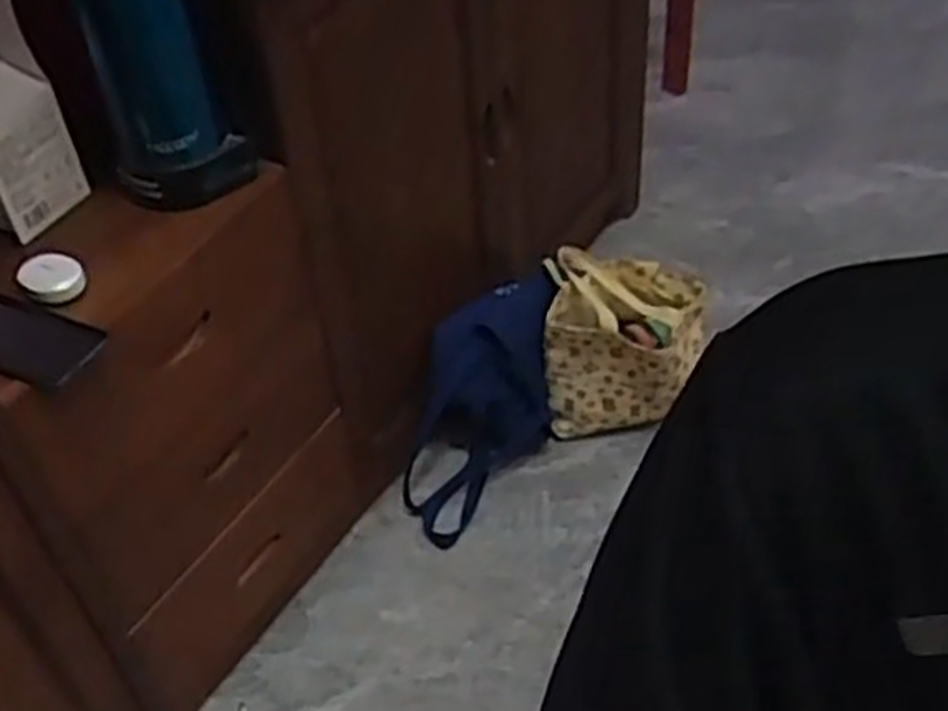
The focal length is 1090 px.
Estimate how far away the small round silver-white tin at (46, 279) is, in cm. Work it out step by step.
Edges: (14, 279), (87, 279)
Physical size ≈ 6.8 cm
Apparent size = 87 - 14 = 73 px
Depth = focal length · physical size / apparent size = 1090 · 6.8 / 73 = 101.5 cm
